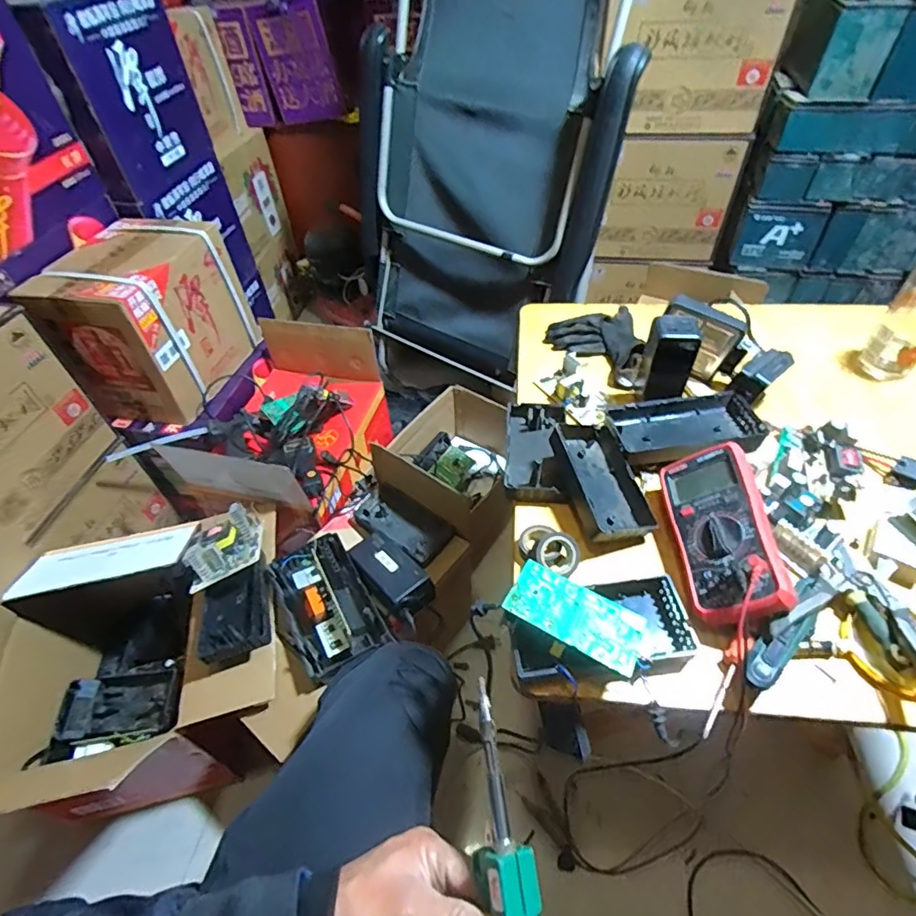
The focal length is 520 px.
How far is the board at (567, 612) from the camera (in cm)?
48.9
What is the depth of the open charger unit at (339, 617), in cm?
82.1
